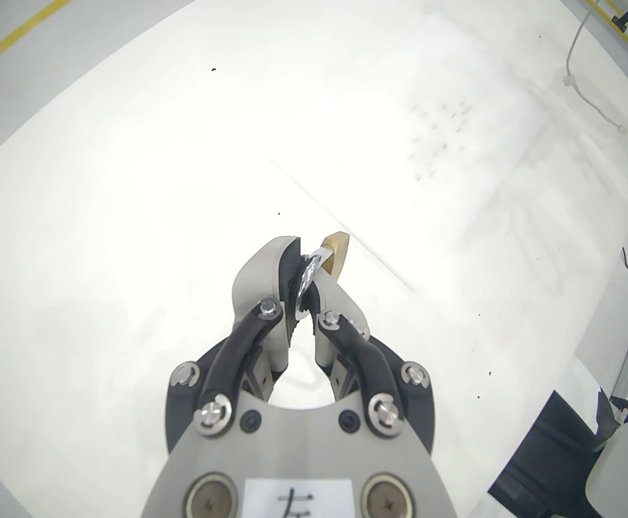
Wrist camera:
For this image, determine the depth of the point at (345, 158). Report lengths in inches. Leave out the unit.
9
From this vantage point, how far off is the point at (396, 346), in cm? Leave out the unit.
22
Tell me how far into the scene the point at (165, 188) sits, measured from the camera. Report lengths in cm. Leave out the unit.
21
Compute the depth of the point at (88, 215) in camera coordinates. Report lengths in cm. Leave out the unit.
20
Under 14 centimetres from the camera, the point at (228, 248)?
No.
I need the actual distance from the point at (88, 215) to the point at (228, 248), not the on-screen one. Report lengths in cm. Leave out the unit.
13
